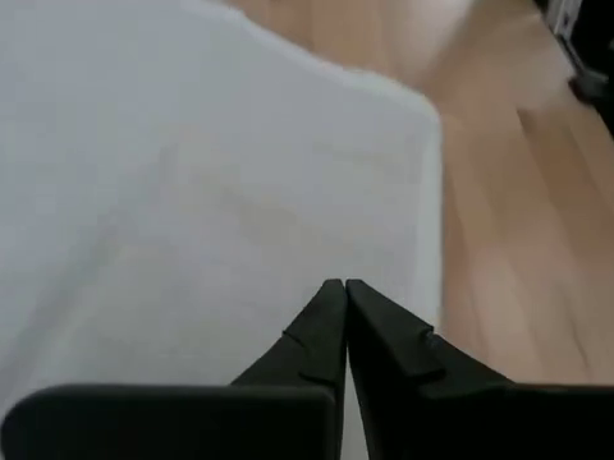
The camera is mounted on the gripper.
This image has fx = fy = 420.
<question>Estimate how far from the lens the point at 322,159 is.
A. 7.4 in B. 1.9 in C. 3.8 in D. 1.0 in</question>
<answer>A.</answer>
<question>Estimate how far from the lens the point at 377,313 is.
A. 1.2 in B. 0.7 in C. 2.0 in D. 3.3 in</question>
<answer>D.</answer>
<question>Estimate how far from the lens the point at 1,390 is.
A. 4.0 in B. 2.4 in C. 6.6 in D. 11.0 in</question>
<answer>A.</answer>
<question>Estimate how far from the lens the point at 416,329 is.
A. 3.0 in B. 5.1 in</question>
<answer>A.</answer>
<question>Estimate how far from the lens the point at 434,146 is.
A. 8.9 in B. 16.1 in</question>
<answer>A.</answer>
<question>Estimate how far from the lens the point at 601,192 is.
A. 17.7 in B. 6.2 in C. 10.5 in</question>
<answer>C.</answer>
